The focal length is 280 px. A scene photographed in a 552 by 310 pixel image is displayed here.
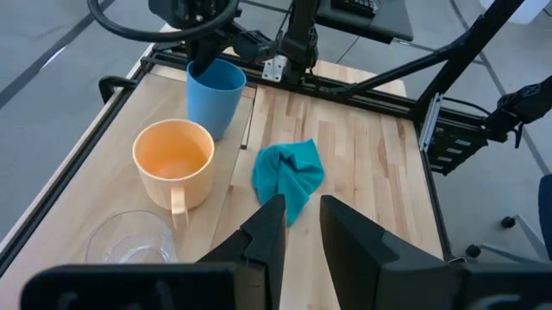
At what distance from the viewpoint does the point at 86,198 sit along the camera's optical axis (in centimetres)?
37.9

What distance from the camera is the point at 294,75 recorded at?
74.5cm

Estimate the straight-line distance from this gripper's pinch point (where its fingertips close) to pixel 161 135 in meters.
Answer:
0.29

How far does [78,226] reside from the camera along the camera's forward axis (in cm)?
35.6

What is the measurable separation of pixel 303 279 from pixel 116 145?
38.9cm

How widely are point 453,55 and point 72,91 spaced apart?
187.4cm

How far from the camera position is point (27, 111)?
1469 millimetres

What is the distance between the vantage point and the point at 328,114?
0.76 m

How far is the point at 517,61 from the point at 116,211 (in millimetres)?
3616

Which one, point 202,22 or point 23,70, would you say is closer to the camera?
point 202,22

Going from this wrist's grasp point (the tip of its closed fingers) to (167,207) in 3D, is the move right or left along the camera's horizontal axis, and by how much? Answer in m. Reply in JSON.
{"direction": "left", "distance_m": 0.156}

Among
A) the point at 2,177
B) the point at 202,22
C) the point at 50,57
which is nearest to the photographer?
the point at 202,22

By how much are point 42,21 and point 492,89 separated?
11.404 feet

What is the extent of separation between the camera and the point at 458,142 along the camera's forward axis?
0.80m

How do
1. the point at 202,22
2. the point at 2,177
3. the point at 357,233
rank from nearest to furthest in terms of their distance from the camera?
the point at 357,233 → the point at 202,22 → the point at 2,177

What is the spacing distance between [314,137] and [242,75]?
0.33 metres

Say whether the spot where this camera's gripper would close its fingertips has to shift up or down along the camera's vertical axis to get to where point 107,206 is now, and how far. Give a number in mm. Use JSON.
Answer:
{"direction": "down", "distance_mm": 48}

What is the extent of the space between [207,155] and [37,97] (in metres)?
1.74

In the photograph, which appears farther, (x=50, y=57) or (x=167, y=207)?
(x=50, y=57)

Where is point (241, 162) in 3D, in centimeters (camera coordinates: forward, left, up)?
(62.8, 8.3, -1.0)

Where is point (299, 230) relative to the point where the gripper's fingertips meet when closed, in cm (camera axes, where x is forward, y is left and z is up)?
(45.4, -3.3, -12.8)

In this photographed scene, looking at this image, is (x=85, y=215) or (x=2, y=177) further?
(x=2, y=177)

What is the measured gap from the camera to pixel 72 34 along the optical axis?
1913 millimetres

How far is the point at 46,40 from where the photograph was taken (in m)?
1.82

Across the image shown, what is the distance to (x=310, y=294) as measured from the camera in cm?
49.4

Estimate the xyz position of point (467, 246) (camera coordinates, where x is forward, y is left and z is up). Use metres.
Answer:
(1.420, -0.970, -0.458)

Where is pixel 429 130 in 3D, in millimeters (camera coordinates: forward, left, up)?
(732, -397, 72)
